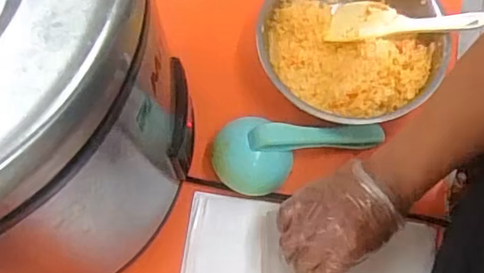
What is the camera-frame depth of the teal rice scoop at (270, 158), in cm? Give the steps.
Edge pixels: (212, 141), (383, 141)
True size parallel to the image plane ≈ 19.6 cm
Size in the image = 383 - 212 = 171 px
Focal length ≈ 550 px
Distance from the camera = focal length × true size / size in the image = 550 × 19.6 / 171 = 63.0 cm
